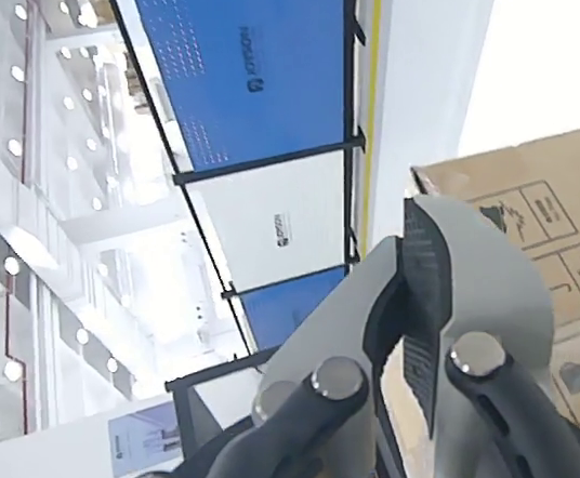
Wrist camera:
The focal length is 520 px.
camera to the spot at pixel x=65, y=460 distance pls 3.53 m
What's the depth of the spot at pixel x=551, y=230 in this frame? 0.21 m
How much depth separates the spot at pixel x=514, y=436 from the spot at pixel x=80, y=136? 6.64 m
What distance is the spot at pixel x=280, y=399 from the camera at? 0.09 m
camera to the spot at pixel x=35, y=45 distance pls 6.52 m
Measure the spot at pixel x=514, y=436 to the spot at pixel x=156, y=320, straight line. 6.70 m
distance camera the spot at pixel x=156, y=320 6.52 m
